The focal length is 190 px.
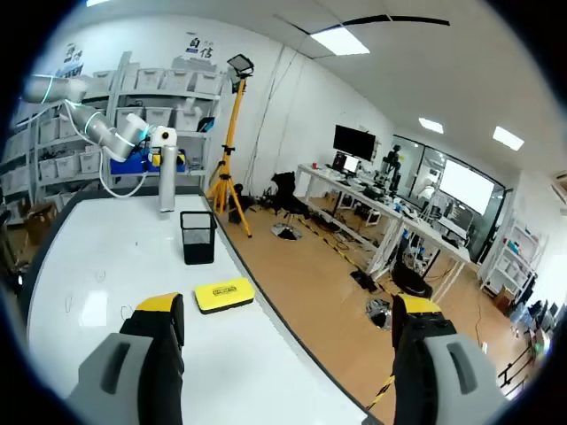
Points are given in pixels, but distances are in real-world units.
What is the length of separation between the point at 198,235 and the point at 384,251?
182.9 centimetres

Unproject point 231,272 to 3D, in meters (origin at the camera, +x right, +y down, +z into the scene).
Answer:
(-0.126, 0.124, 0.392)

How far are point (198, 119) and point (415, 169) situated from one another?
546.6 cm

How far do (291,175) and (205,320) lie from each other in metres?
1.872

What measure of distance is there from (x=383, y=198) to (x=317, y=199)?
6.998ft

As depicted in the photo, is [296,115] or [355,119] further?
[355,119]

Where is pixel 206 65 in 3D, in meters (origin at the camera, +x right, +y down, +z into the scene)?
(-0.837, -1.552, 1.312)

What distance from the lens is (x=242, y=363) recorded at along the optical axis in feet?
0.692

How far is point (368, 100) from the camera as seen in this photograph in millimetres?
3546

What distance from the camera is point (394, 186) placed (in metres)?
3.752

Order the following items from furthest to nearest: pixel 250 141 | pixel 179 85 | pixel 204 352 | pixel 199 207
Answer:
pixel 250 141 > pixel 179 85 > pixel 199 207 > pixel 204 352

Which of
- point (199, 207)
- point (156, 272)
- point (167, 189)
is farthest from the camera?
point (199, 207)

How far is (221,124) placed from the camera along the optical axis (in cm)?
211.4

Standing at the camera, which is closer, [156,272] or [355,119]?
[156,272]

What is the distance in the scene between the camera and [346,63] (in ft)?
7.185

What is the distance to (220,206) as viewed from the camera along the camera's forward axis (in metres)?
2.085

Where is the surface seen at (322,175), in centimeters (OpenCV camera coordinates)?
(40.5, -48.0, 212.3)

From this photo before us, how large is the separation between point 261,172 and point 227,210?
960 mm

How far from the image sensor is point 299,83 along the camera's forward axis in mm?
2463

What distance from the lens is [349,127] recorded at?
3549 millimetres

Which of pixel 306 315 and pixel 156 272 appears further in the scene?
pixel 306 315

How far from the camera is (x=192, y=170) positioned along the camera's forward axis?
177.4 centimetres

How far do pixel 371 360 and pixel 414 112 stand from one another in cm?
459.5
